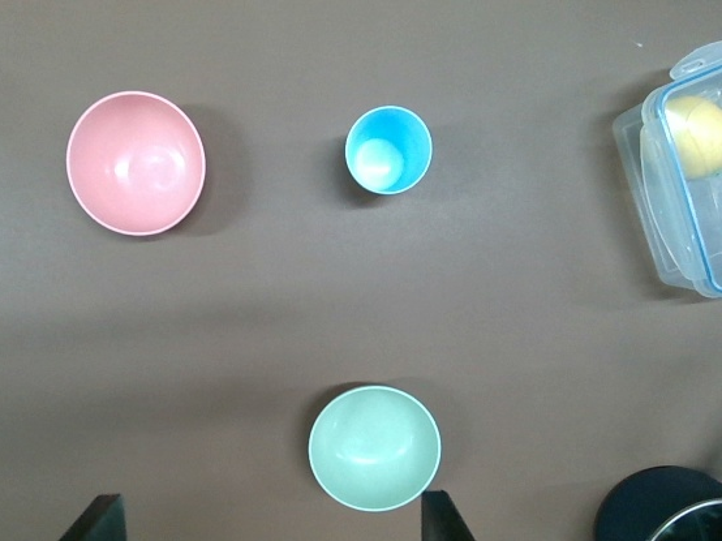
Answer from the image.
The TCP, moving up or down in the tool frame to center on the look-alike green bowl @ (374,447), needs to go 5.3 in down.
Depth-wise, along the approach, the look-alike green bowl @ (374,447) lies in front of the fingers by 15.2 in.
